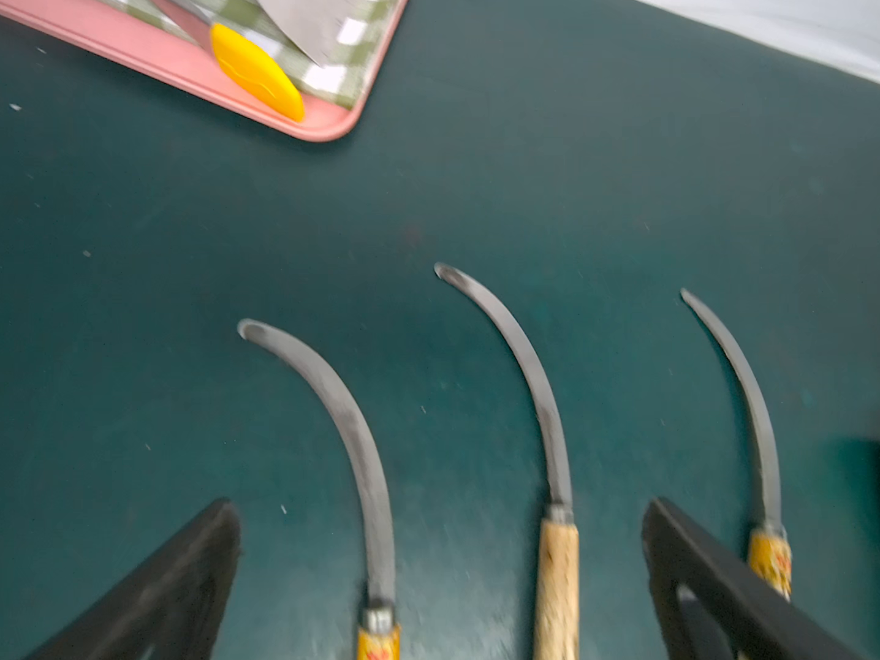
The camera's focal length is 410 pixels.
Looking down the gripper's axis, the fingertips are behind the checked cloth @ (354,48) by 286 millimeters.
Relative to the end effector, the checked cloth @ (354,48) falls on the left.
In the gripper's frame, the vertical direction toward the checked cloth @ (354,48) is up.
